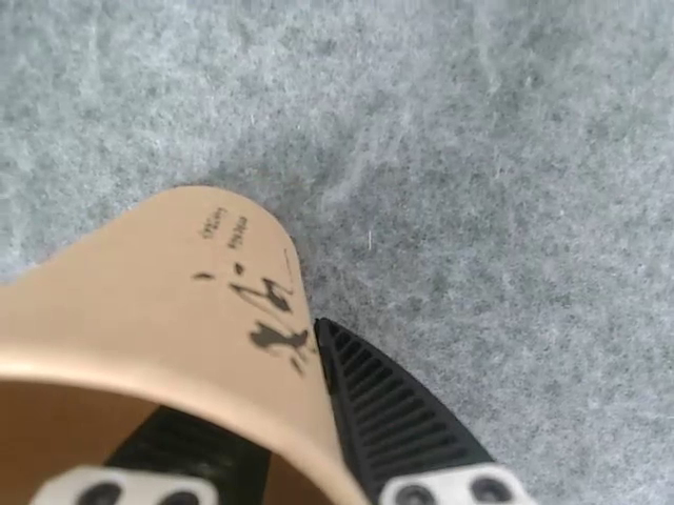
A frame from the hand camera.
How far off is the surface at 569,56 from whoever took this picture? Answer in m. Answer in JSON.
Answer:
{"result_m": 0.141}
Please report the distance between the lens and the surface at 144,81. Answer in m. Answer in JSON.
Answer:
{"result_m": 0.131}
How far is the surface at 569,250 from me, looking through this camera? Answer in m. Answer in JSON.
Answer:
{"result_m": 0.148}
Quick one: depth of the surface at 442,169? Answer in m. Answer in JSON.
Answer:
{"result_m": 0.141}
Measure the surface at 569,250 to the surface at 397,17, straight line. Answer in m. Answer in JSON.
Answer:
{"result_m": 0.087}
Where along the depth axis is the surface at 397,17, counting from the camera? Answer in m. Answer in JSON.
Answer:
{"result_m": 0.136}
